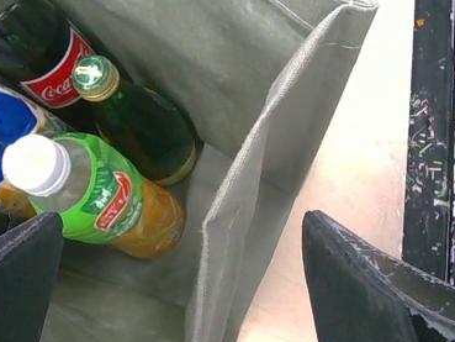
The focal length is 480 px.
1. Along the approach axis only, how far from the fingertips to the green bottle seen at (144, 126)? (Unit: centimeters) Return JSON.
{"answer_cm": 16.8}
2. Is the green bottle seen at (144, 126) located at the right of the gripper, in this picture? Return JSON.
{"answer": false}
